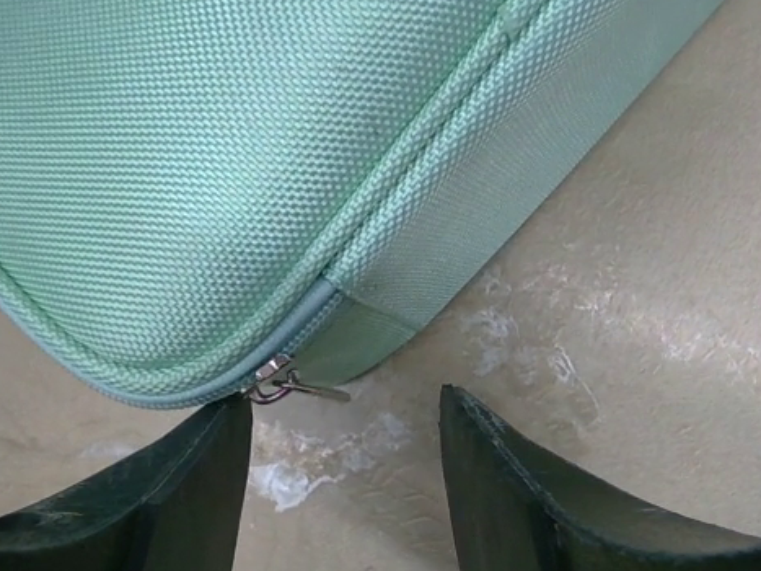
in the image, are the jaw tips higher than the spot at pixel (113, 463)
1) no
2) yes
2

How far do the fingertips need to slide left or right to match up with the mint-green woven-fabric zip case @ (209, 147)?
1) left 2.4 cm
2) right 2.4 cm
1

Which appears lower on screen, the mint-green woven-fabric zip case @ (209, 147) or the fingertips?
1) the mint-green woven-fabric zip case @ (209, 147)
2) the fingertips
2

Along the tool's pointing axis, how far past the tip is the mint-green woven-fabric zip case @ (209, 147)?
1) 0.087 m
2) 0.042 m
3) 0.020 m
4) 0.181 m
3

